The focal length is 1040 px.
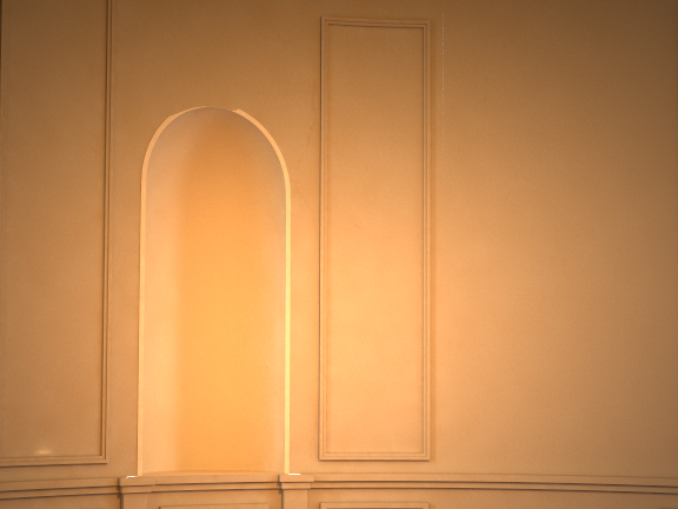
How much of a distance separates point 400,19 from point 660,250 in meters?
2.21

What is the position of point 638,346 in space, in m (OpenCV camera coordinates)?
(1.83, 0.57, 6.41)

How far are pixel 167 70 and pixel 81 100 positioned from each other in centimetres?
61

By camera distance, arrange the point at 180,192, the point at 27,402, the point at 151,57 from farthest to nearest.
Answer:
the point at 180,192
the point at 151,57
the point at 27,402

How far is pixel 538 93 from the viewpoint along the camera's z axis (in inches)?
268

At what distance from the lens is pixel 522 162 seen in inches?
266

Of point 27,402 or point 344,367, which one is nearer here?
point 27,402

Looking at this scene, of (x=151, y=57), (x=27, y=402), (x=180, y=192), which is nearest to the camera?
(x=27, y=402)

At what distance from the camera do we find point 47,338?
227 inches

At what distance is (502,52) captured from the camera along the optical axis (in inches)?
271

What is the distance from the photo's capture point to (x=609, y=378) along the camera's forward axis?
6.44m

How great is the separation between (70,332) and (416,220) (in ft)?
7.53

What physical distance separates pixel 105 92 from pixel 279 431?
230cm

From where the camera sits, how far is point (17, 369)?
5.62m

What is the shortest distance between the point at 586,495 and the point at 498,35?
2.96 m

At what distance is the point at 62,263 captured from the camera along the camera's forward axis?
19.3 feet

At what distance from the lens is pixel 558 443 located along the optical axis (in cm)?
646

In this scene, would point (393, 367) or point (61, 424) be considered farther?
point (393, 367)

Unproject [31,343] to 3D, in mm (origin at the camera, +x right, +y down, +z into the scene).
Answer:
(-1699, 488, 5693)

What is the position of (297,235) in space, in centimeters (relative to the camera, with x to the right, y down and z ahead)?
(-26, -12, 661)

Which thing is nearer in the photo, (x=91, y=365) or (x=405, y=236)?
(x=91, y=365)

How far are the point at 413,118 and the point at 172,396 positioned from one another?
7.74ft

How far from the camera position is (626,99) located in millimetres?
6655
